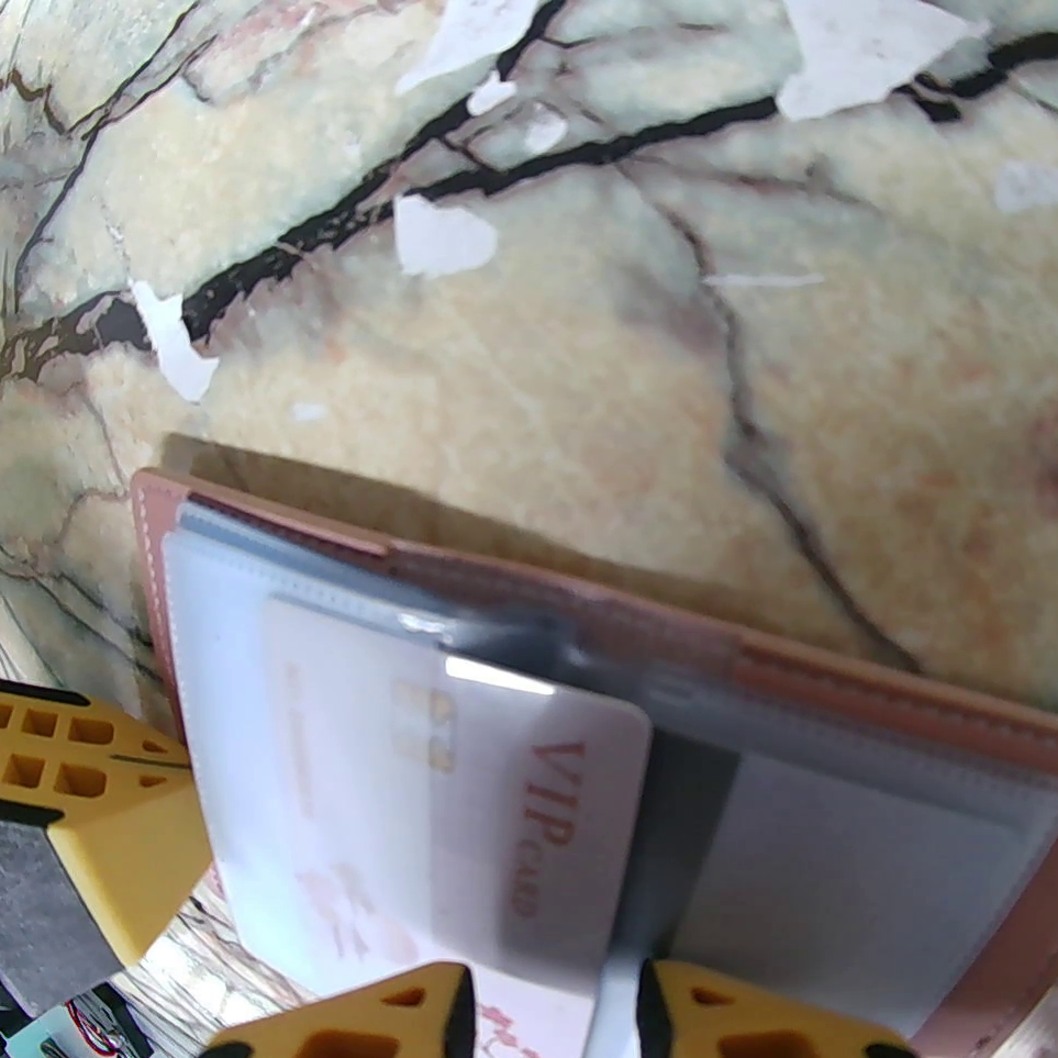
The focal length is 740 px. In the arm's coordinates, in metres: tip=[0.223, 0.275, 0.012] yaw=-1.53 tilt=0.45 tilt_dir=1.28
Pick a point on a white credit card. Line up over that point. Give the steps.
White credit card: pixel (545, 811)
Spot straight below the gripper: (581, 933)
Error right in the picture ≈ -0.004 m
Error up in the picture ≈ 0.020 m
Picture right, in the arm's axes = (cos(yaw), sin(yaw)) = (cos(-1.53), sin(-1.53)) = (0.041, -0.999)
Picture up, in the arm's axes = (-sin(yaw), cos(yaw)) = (0.999, 0.041)
Move = error right × picture right + error up × picture up = -0.004 × (0.041, -0.999) + 0.020 × (0.999, 0.041) = (0.020, 0.005) m
New position = tip + move = (0.223, 0.275) + (0.020, 0.005) = (0.243, 0.280) m
Distance to move = √(0.020² + 0.005²) = 0.021 m
Lined up before the move (within 0.02 m)? 0.021 ≥ 0.02, so no
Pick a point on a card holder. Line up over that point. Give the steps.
Card holder: pixel (1028, 792)
Spot straight below the gripper: (581, 933)
Error right in the picture ≈ 0.050 m
Error up in the picture ≈ 0.031 m
Picture right, in the arm's axes = (cos(yaw), sin(yaw)) = (cos(-1.53), sin(-1.53)) = (0.041, -0.999)
Picture up, in the arm's axes = (-sin(yaw), cos(yaw)) = (0.999, 0.041)
Move = error right × picture right + error up × picture up = 0.050 × (0.041, -0.999) + 0.031 × (0.999, 0.041) = (0.033, -0.049) m
New position = tip + move = (0.223, 0.275) + (0.033, -0.049) = (0.256, 0.226) m
Distance to move = √(0.033² + (-0.049)²) = 0.059 m
Lined up before the move (within 0.02 m)? 0.059 ≥ 0.02, so no
